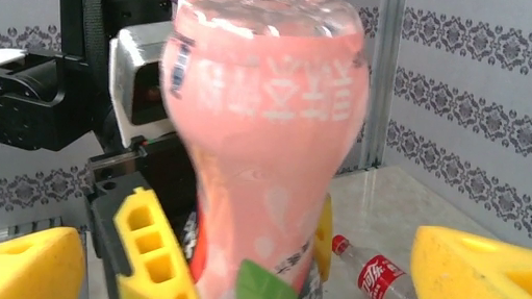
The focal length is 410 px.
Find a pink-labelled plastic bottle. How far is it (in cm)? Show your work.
Position in the image: (377, 276)
Opposite edges: (369, 298), (400, 268)
Apparent size = sqrt((400 - 369)^2 + (298 - 268)^2) = 43 px
Physical size: about 6.1 cm
Distance from the camera = focal length * physical size / apparent size = 410 * 6.1 / 43 = 58.2 cm
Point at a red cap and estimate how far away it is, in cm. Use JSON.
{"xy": [340, 242], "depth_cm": 67.5}
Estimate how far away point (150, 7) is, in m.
0.250
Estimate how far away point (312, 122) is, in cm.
10.7
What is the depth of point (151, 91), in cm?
18.3
